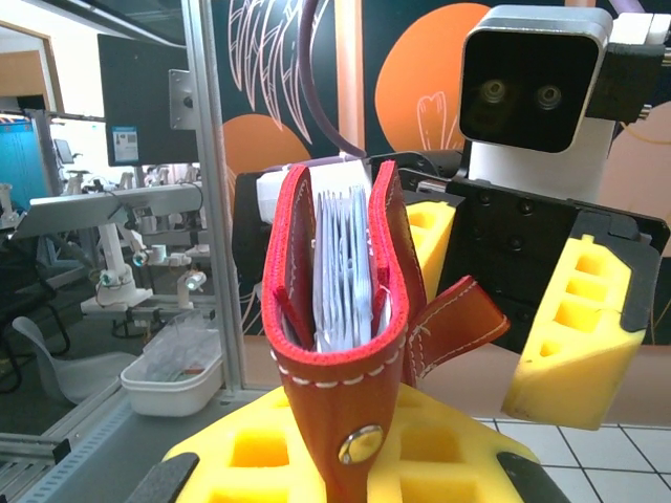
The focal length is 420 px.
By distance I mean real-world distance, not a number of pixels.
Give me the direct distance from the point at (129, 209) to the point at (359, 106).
roughly 21.7 inches
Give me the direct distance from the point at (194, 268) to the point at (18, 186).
roughly 125.6 inches
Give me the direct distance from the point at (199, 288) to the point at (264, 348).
roughly 20.3 inches
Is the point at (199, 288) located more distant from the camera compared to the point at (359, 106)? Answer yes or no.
yes
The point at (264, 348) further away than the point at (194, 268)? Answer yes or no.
no
